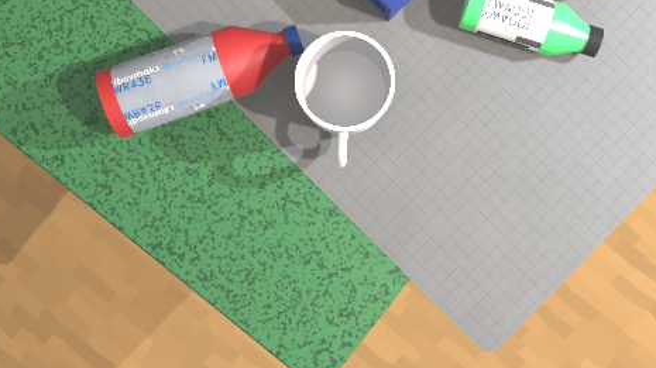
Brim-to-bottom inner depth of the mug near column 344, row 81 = 9.7 centimeters
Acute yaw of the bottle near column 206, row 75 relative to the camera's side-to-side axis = 19°
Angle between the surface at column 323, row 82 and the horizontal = 0°
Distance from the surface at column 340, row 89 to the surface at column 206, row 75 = 14.2 centimeters
